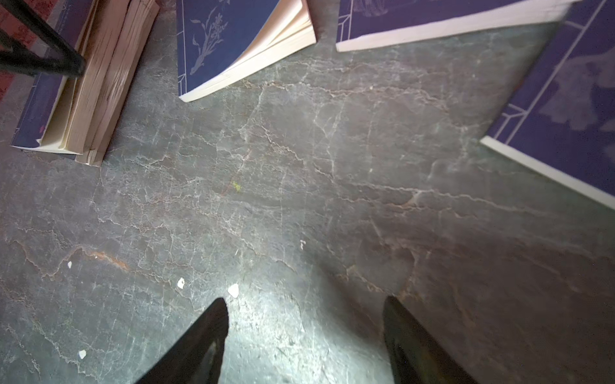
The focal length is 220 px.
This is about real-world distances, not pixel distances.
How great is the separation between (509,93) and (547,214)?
67mm

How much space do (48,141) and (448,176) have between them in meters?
0.324

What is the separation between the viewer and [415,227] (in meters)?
0.130

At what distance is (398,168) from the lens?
13.9cm

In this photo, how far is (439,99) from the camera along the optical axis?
0.140 metres

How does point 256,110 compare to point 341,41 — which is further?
point 256,110

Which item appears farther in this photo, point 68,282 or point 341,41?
point 68,282

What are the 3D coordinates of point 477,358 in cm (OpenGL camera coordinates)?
(8.4, -7.7, -11.1)

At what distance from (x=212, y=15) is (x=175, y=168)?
13.6 centimetres

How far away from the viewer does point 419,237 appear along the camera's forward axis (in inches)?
5.04

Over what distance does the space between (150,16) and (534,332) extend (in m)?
0.400

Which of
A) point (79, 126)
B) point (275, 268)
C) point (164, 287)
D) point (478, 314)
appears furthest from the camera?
point (79, 126)

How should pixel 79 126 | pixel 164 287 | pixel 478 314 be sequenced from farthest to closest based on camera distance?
pixel 79 126
pixel 164 287
pixel 478 314

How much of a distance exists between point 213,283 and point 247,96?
0.473 ft

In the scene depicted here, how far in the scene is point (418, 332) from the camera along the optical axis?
7.3 cm

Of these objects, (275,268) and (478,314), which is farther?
(275,268)

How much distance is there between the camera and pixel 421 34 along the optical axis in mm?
144

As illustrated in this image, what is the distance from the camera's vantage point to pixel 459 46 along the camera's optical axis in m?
0.142

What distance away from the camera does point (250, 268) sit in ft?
0.510

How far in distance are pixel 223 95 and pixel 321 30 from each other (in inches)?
3.85

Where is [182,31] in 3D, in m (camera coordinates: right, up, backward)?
(-0.125, 0.149, -0.213)

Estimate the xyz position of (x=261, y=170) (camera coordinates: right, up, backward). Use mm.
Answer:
(-36, 15, -168)

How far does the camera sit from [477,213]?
0.401ft
